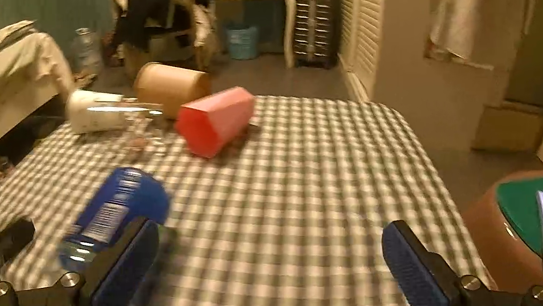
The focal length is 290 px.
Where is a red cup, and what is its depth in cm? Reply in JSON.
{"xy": [215, 119], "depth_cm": 31.0}
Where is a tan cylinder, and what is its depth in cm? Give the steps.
Pixel: (172, 89)
Edge pixels: (166, 116), (176, 67)
Apparent size = √((176 - 166)² + (116 - 67)²) = 50 px
True size ≈ 6.9 cm
Distance = focal length · true size / apparent size = 290 · 6.9 / 50 = 40.0 cm
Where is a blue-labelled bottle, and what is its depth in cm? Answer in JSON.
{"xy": [114, 208], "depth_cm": 17.2}
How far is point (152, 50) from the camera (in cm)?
219.5
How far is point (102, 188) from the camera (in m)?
0.187
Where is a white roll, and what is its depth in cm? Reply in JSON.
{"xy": [92, 116], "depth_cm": 35.5}
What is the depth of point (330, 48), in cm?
214.6
